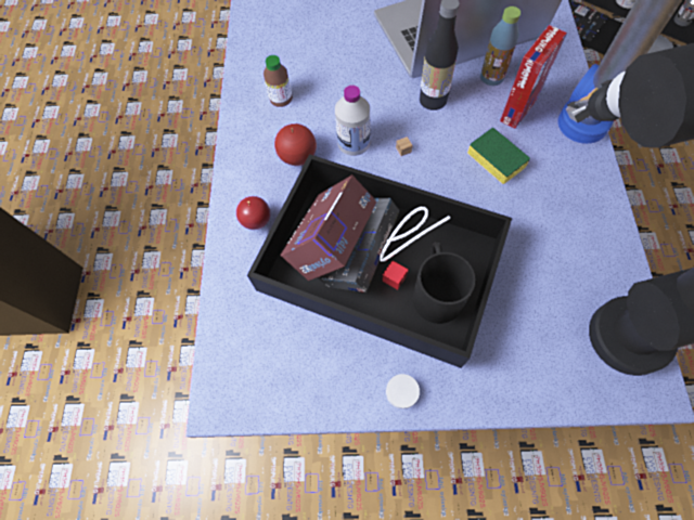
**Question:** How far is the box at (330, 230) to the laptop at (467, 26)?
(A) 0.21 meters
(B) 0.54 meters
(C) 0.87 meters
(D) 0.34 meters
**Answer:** B

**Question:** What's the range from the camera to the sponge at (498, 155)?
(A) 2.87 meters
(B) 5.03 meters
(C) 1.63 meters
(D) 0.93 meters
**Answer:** D

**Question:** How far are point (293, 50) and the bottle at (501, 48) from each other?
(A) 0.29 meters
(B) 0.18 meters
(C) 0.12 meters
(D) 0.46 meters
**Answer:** D

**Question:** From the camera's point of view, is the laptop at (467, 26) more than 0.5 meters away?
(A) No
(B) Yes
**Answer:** B

